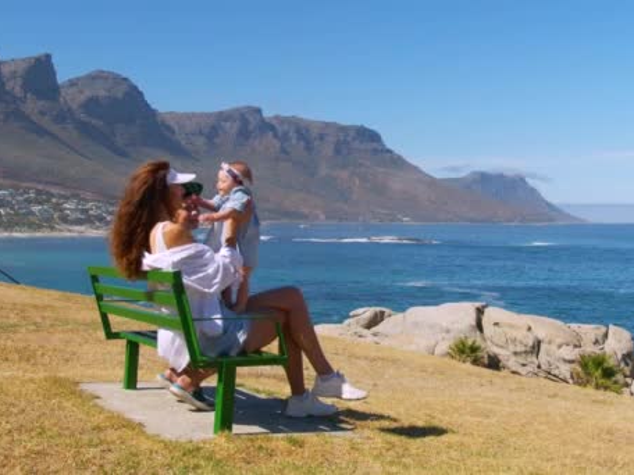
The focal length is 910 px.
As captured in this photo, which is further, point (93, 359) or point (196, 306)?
point (93, 359)

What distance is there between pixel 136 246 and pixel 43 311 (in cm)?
1384

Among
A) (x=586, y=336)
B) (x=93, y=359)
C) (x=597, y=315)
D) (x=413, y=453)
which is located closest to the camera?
(x=413, y=453)

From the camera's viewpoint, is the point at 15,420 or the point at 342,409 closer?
the point at 15,420

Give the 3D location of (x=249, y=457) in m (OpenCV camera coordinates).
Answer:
(-0.50, 1.64, 6.83)

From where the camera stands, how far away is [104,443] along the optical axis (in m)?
6.90

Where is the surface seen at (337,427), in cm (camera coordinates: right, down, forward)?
(18, 170, 817)

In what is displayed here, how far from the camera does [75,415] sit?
7779 mm

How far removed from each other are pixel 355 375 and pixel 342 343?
5.31 m

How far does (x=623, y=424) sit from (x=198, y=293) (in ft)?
20.9

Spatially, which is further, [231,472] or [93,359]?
[93,359]

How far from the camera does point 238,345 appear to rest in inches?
289

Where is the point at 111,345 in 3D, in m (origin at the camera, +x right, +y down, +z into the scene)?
(-3.64, 1.91, 16.35)

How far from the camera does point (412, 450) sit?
7.67 metres

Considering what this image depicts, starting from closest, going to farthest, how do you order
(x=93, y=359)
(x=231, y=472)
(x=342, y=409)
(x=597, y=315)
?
(x=231, y=472) → (x=342, y=409) → (x=93, y=359) → (x=597, y=315)

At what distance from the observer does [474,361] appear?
2364 cm

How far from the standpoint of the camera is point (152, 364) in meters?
14.5

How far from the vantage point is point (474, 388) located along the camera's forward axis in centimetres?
1582

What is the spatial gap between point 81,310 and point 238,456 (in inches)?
634

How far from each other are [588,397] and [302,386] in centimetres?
868

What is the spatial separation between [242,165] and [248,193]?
0.38 metres

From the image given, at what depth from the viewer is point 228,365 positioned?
724 cm

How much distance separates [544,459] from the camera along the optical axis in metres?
8.11
